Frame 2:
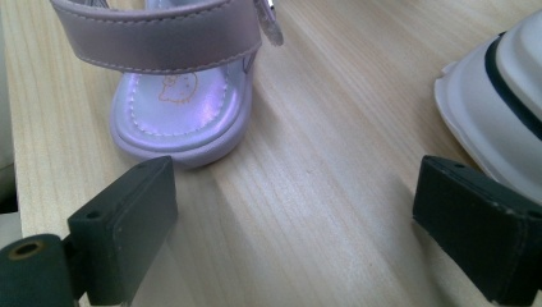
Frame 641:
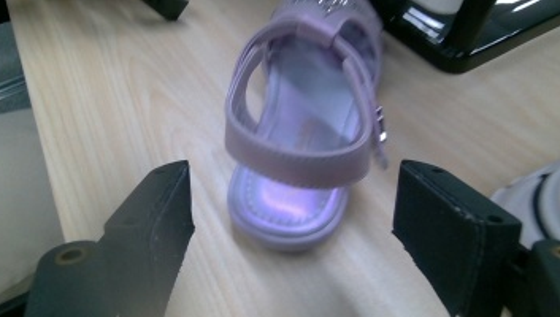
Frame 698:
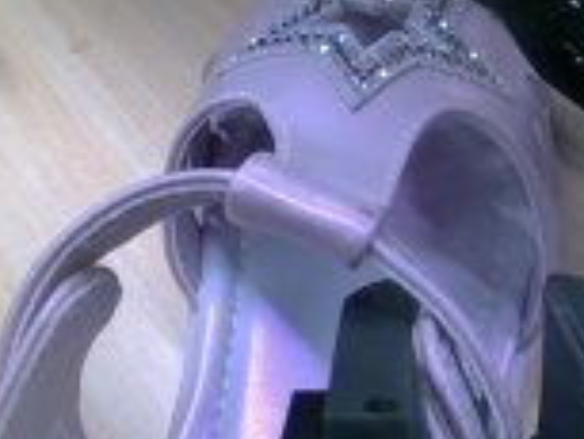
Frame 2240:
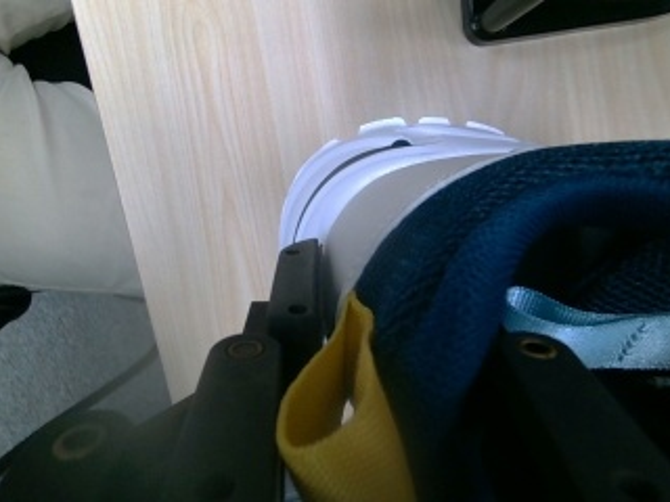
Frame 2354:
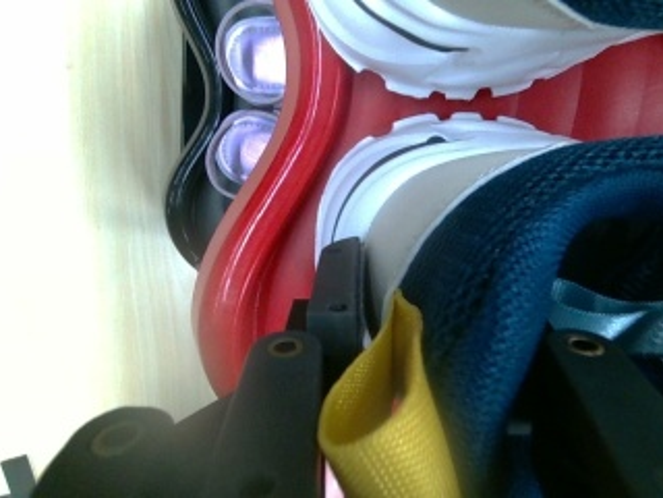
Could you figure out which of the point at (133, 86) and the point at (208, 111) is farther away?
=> the point at (133, 86)
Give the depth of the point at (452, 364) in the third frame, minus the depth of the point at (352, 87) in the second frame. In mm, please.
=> -52 millimeters
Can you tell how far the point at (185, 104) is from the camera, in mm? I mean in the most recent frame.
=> 412 millimeters
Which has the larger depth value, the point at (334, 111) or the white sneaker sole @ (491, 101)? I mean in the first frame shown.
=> the point at (334, 111)
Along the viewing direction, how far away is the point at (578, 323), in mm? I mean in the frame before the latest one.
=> 94 millimeters
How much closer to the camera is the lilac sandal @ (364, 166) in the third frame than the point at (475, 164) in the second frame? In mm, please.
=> 85 millimeters
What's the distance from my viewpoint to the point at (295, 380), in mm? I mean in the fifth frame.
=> 67 millimeters
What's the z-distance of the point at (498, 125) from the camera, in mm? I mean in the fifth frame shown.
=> 124 millimeters
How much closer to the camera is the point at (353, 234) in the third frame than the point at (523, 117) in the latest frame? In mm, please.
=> 40 millimeters
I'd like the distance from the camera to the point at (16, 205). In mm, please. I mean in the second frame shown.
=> 293 millimeters
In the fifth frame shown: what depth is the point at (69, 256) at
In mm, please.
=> 419 millimeters
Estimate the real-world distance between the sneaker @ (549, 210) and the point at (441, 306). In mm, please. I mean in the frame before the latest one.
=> 26 millimeters
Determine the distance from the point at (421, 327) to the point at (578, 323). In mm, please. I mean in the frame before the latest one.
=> 42 millimeters
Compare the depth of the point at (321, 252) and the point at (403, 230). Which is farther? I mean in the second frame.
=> the point at (321, 252)
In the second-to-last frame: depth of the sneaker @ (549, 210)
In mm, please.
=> 80 millimeters
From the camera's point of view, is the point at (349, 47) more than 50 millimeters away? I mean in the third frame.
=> yes
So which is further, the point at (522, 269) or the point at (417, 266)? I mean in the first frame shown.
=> the point at (417, 266)
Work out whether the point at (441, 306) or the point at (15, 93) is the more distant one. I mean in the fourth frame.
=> the point at (15, 93)
